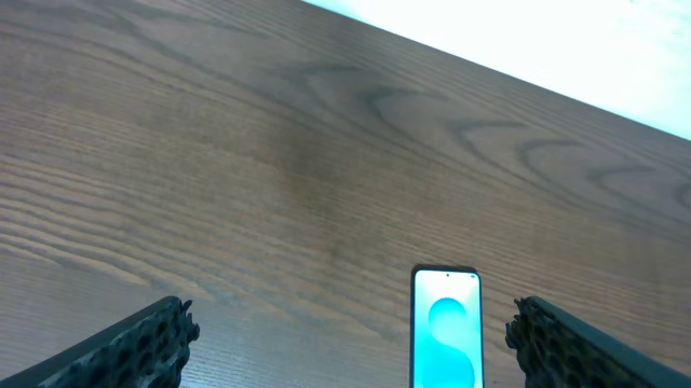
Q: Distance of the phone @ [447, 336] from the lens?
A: 351 mm from the camera.
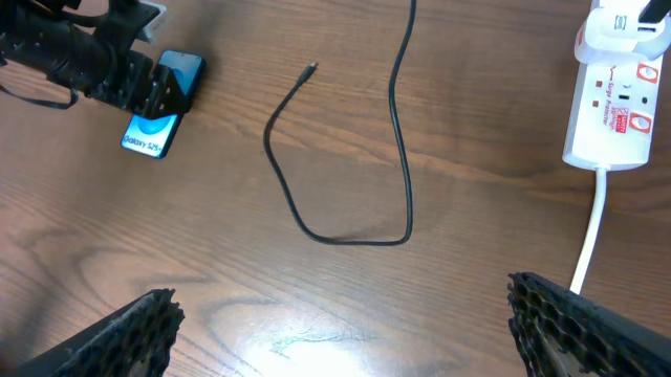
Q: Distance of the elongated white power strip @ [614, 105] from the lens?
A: 327 mm from the camera.
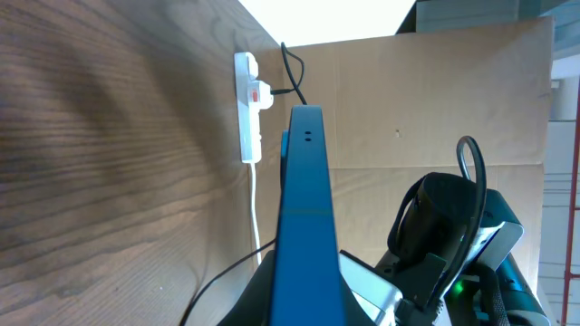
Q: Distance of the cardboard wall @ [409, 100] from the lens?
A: 912 mm from the camera.
